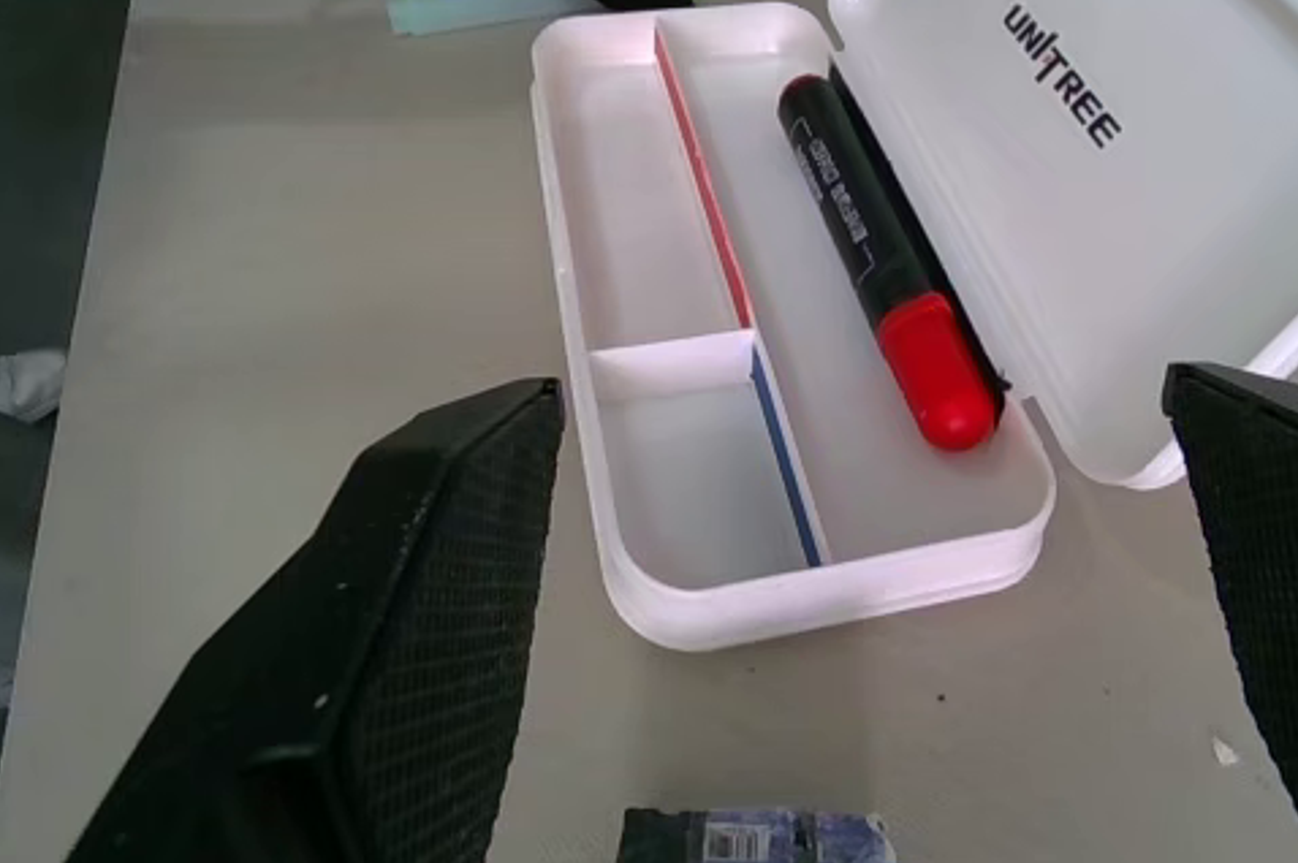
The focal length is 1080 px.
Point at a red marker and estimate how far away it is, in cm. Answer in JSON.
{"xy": [921, 340], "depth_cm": 23.1}
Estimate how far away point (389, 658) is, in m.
0.062
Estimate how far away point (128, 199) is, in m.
0.277
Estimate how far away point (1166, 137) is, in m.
0.204
